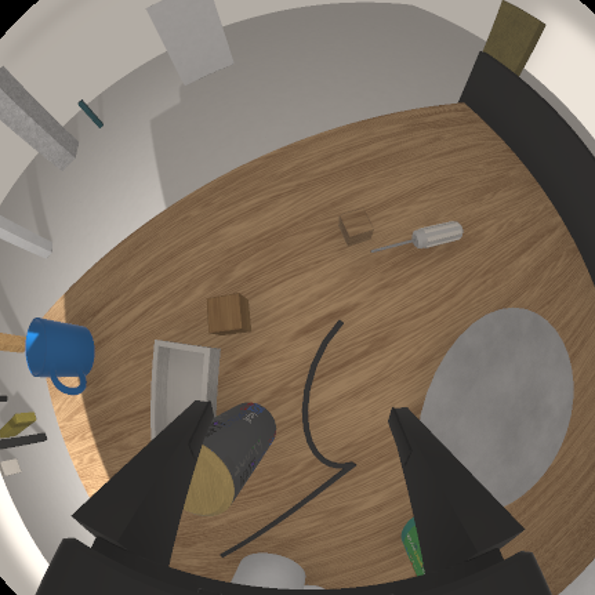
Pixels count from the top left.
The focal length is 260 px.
- What's the depth of point <225, 519> in this frame? Round it. Don't use digits.
- twenty-one centimetres
- What is the distance between the camera and the cube near <228, 315>? Round it. Don't use digits.
- twenty-three centimetres
- camera to the can near <229, 457> longer than camera to the screwdriver near <432, 236>? Return a boolean.
- false
- How far is the block near <355, 227> from where the picture was taken? Round it. Don't use digits.
- twenty-four centimetres
